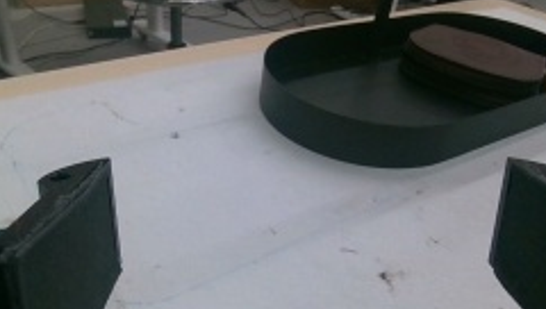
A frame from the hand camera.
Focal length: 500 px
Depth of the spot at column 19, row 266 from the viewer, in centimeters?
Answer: About 6.6 cm.
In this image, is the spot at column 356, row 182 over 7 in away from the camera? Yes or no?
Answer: Yes.
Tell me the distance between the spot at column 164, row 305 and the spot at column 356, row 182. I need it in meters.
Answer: About 0.136 m.
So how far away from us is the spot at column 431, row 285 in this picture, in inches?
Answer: About 8.9 in.
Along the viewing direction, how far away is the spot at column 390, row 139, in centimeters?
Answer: About 29.1 cm.
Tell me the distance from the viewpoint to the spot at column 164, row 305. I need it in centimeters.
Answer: About 20.0 cm.
